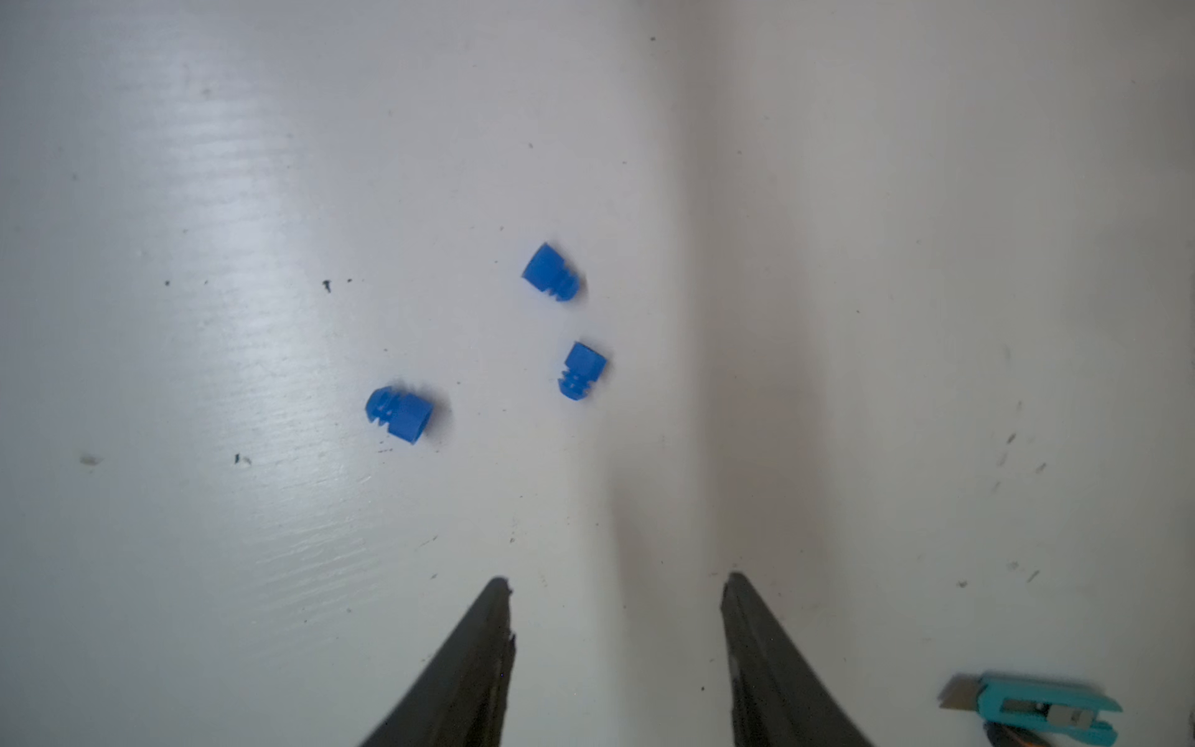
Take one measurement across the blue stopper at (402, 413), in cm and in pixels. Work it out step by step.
Real size ≈ 2.2 cm
Opposite edges: (369, 397), (425, 425)
Size in the image = √((425 - 369)² + (425 - 397)²) = 63 px
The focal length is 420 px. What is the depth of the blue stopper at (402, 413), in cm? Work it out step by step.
Depth = focal length × real size / size in the image = 420 × 2.2 / 63 = 14.7 cm
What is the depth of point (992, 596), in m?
0.271
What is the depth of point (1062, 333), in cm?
27.1
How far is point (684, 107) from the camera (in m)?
0.188
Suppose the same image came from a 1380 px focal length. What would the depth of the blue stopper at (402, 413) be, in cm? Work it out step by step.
Depth = focal length × real size / size in the image = 1380 × 2.2 / 63 = 48.2 cm
